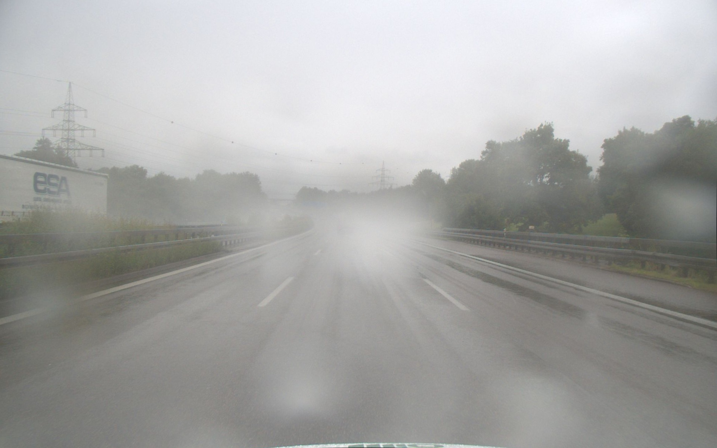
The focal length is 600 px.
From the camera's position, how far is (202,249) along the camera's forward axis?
25.9 metres

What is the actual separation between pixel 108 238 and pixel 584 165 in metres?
42.5

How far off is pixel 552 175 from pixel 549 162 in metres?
1.09

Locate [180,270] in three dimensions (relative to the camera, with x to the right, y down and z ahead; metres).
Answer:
(-5.73, 1.48, 18.81)

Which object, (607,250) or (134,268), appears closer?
(134,268)

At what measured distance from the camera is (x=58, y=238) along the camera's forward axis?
14011 millimetres

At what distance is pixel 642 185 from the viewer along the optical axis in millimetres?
58832

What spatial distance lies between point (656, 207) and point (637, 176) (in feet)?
15.9

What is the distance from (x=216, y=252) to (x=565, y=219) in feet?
112

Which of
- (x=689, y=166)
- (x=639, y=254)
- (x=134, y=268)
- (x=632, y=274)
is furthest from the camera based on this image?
(x=689, y=166)

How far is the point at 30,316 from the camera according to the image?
9.70 m

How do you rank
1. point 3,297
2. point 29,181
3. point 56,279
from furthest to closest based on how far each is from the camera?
point 29,181
point 56,279
point 3,297

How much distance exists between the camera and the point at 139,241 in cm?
2044

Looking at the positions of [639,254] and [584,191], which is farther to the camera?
[584,191]

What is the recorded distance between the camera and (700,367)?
6874mm

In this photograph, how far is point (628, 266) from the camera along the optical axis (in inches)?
849

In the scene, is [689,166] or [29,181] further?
[689,166]

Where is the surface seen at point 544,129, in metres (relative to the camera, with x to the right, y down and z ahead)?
(15.91, -7.64, 53.38)

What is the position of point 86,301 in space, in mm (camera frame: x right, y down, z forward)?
(-5392, 1495, 11681)

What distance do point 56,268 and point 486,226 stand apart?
51.8 meters

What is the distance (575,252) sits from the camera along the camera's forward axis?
2736cm

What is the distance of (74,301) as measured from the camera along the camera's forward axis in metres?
11.5

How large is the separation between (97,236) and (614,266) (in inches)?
674
